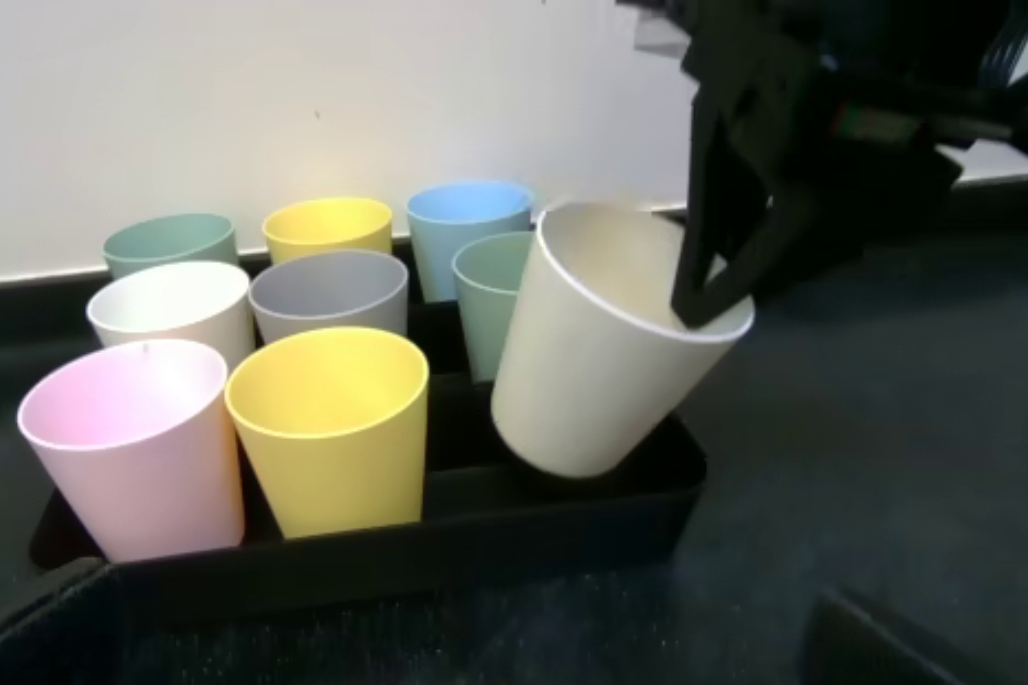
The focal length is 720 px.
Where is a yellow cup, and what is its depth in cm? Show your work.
Position in the image: (324, 393)
Edges: (320, 331), (347, 530)
Apparent size = sqrt((347 - 320)**2 + (530 - 331)**2) = 201 px
True size ~ 8.2 cm
Depth = focal length * true size / apparent size = 720 * 8.2 / 201 = 29.4 cm
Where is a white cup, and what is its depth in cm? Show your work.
Position in the image: (604, 364)
Edges: (526, 268), (669, 411)
Apparent size = sqrt((669 - 526)**2 + (411 - 268)**2) = 202 px
True size ~ 7.2 cm
Depth = focal length * true size / apparent size = 720 * 7.2 / 202 = 25.7 cm
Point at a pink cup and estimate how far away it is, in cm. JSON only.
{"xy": [124, 419], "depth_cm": 29.6}
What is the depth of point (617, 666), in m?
0.258
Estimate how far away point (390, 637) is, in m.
0.275
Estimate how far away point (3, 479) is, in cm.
37.7
